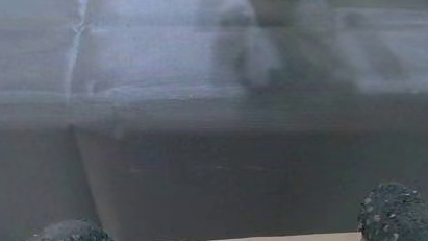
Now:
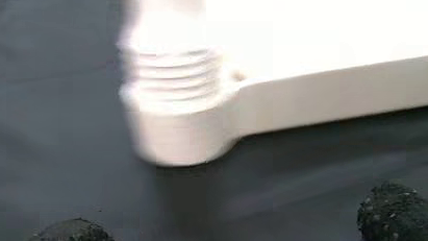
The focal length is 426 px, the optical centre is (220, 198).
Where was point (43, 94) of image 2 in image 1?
out of view
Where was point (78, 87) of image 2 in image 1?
out of view
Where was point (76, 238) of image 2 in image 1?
on the gripper
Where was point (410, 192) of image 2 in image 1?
on the gripper
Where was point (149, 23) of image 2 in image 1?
out of view
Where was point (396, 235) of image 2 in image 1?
on the gripper
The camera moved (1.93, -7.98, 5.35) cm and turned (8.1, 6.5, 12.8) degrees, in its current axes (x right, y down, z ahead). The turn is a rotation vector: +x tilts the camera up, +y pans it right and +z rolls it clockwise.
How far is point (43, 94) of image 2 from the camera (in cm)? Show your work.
Same point in image 1: out of view, so can't triangulate
Depth by eye ≈ 29.6 cm
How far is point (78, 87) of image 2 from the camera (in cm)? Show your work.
Same point in image 1: out of view, so can't triangulate
Depth by eye ≈ 30.1 cm
